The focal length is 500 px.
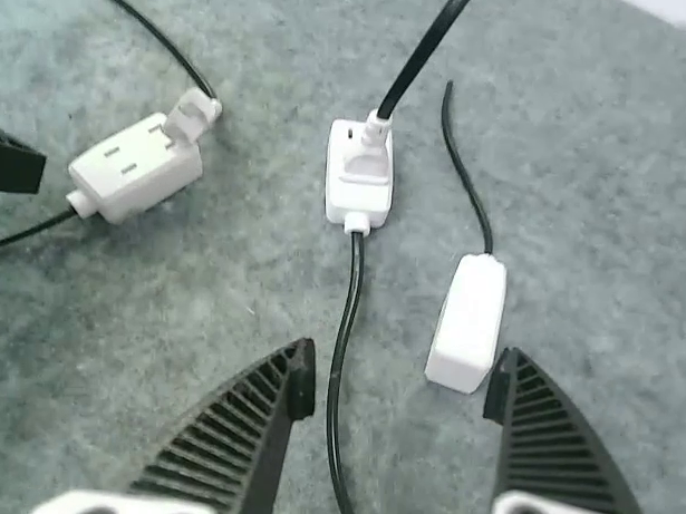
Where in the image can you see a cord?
(465, 323)

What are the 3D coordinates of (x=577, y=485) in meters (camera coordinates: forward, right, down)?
(0.080, 0.038, 0.037)

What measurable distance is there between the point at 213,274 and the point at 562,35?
0.961 feet

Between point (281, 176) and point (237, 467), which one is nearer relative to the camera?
point (237, 467)

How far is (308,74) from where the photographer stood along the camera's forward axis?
29.0cm

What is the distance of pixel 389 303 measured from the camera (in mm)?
219

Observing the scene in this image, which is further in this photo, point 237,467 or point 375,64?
point 375,64

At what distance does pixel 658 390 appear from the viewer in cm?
21.4

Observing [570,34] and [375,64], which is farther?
[570,34]

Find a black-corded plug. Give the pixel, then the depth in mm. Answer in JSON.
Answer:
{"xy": [374, 135], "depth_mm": 203}

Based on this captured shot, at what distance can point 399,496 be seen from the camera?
18.0cm

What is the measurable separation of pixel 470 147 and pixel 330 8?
135mm

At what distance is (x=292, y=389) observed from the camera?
0.116 metres

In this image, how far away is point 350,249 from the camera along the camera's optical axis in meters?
0.232

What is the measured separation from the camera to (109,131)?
248 mm

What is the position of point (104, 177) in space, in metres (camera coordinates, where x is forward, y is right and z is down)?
(0.212, -0.099, -0.033)

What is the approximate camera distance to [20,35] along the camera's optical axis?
0.275 meters

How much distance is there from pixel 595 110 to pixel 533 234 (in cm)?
11.4

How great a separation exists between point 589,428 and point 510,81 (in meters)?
0.267
